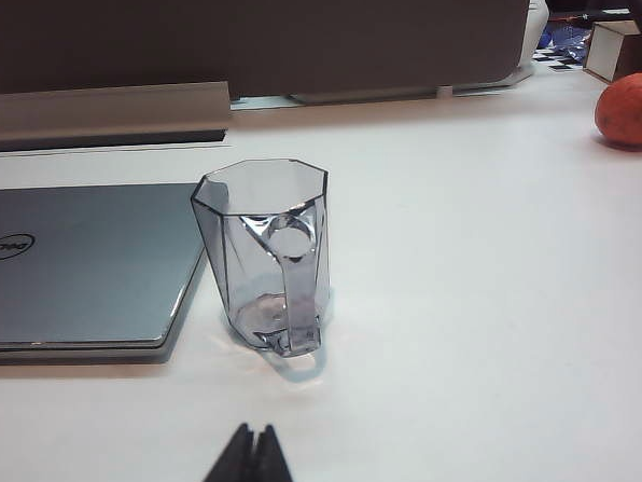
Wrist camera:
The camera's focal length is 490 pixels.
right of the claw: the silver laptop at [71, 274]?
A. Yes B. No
B
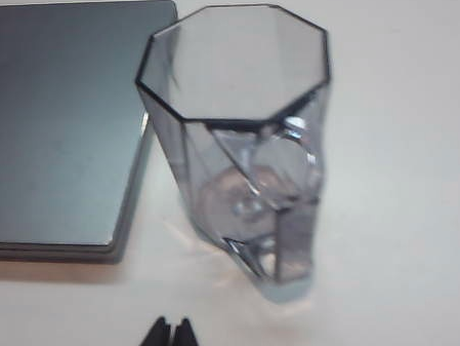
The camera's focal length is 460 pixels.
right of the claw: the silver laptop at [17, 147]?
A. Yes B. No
B
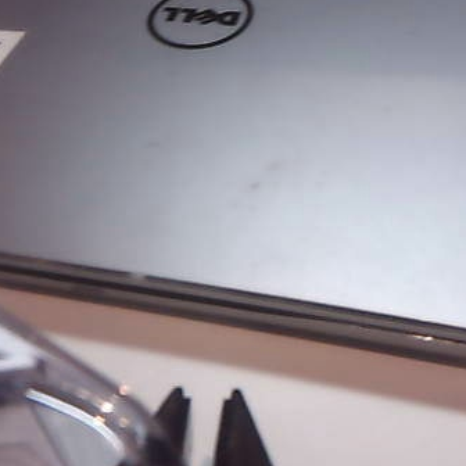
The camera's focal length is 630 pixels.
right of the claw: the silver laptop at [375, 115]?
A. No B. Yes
B
